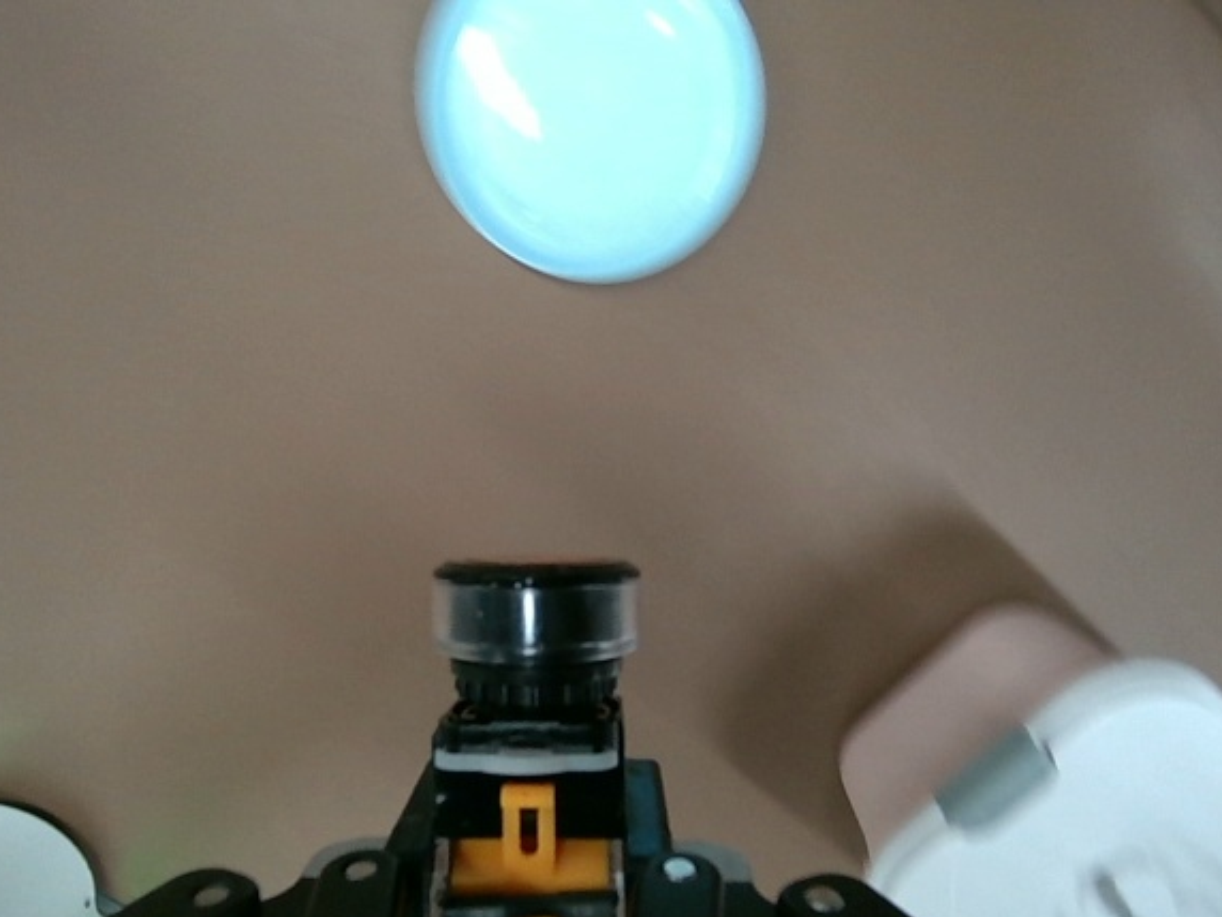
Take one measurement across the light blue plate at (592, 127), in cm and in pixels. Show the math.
Physical size ≈ 19.1 cm
Opposite edges: (424, 141), (759, 141)
Size in the image = 759 - 424 = 335 px
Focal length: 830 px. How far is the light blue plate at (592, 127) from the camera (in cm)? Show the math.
Distance from the camera = focal length · physical size / size in the image = 830 · 19.1 / 335 = 47.3 cm
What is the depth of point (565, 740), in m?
0.13
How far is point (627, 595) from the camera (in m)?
0.14
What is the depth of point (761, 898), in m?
0.12
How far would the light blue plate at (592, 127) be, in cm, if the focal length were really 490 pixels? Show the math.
Distance from the camera = focal length · physical size / size in the image = 490 · 19.1 / 335 = 27.9 cm
